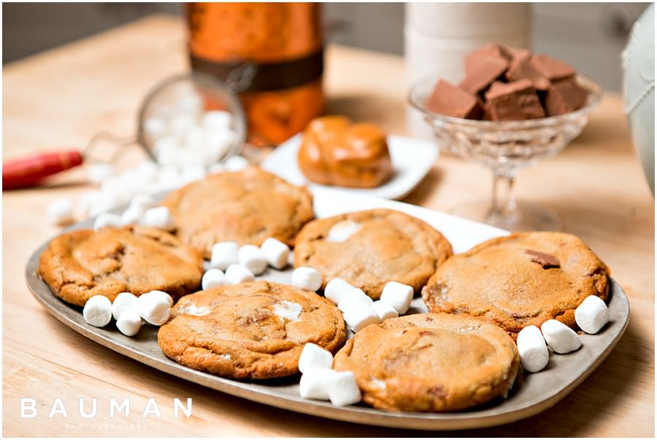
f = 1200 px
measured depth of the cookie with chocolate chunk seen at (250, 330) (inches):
21.6
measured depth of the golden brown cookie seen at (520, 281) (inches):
22.5
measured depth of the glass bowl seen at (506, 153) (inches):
26.3
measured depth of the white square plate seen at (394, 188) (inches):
29.5
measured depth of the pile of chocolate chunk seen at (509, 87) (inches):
25.7
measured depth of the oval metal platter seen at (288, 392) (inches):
20.7
